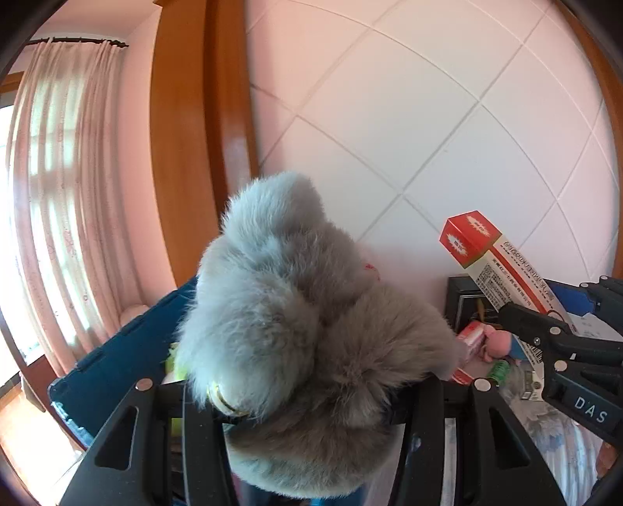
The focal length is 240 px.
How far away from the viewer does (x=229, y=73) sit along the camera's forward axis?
573 mm

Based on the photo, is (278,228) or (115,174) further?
(115,174)

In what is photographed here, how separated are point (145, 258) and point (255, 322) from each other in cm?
142.2

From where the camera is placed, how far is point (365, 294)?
87mm

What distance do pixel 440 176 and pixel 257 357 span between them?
690 millimetres

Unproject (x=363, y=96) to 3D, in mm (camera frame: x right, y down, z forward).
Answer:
(150, -458, 582)

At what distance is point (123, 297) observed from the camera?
1.088 meters

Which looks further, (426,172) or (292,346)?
(426,172)

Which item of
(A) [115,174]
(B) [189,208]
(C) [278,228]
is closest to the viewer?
(C) [278,228]

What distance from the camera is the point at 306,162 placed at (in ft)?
2.273

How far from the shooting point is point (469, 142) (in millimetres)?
526

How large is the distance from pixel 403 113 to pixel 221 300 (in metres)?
0.702

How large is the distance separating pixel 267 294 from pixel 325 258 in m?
0.026

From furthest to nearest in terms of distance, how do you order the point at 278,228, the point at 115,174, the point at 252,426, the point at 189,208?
1. the point at 115,174
2. the point at 189,208
3. the point at 278,228
4. the point at 252,426

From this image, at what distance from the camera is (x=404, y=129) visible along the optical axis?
1.902 feet

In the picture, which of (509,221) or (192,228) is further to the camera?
(192,228)

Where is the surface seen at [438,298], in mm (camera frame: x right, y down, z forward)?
(404, 141, 679)

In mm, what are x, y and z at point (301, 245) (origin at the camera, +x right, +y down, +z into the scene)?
(-4, -3, 92)

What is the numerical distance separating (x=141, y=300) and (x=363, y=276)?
1584 millimetres

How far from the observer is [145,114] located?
2.906 ft

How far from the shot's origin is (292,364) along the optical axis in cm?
6.9

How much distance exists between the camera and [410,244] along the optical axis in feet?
2.189

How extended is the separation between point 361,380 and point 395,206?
2.132 feet
